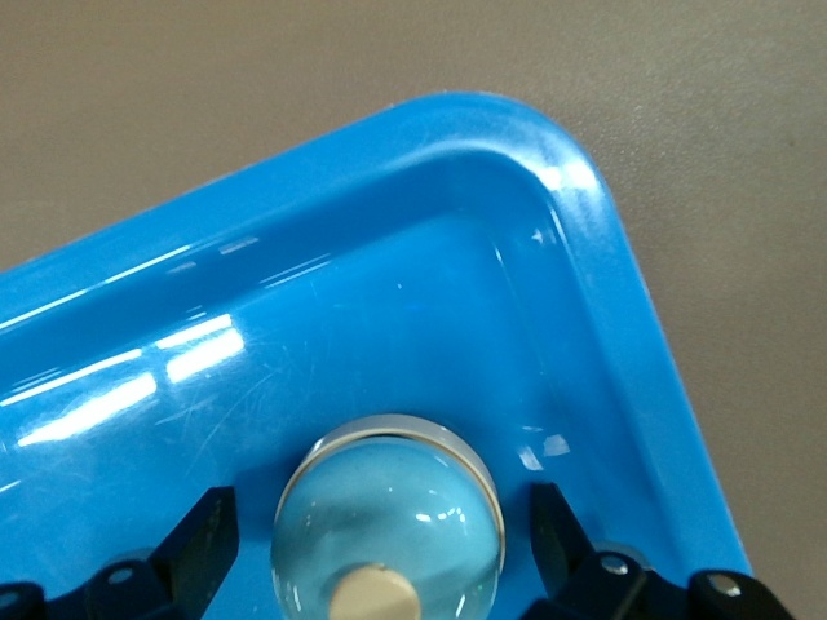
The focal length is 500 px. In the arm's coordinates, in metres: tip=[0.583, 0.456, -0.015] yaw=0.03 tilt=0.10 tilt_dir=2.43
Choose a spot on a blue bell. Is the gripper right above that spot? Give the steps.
Blue bell: at (385, 522)
Going straight down, the gripper lands at: (383, 494)
Offset right in the picture ≈ 0.007 m
Offset up in the picture ≈ 0.015 m (measured parallel to the ground, though from here the point appears below the landing spot)
Picture right, in the arm's axes = (cos(yaw), sin(yaw)) = (cos(0.03), sin(0.03)) = (1.000, 0.030)
Picture up, in the arm's axes = (-sin(yaw), cos(yaw)) = (-0.030, 1.000)
Move = offset right · picture right + offset up · picture up = 0.007 · (1.000, 0.030) + 0.015 · (-0.030, 1.000) = (0.007, 0.015) m
New position = tip + move = (0.583, 0.456) + (0.007, 0.015) = (0.590, 0.471) m
Length of the move = √(0.007² + 0.015²) = 0.017 m
Lined up (within 0.02 m)? 0.017 < 0.02, so yes
